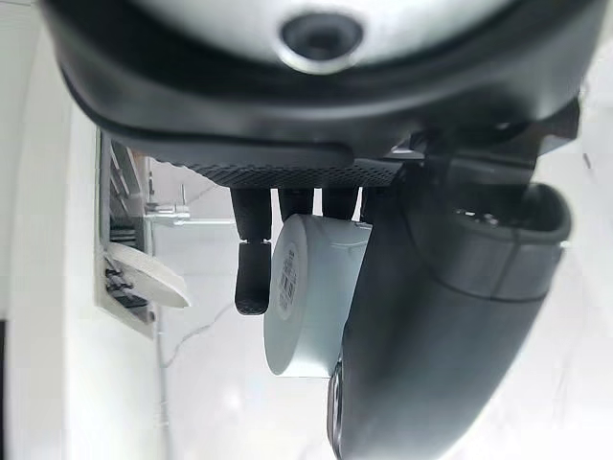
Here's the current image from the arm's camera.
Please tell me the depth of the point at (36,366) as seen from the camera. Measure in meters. 0.237
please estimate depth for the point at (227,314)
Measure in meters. 0.776
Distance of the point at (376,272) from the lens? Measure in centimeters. 7.5
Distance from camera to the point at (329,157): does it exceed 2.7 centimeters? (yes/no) Yes.
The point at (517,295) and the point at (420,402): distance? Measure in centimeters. 3.4
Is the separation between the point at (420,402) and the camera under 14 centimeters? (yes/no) Yes.
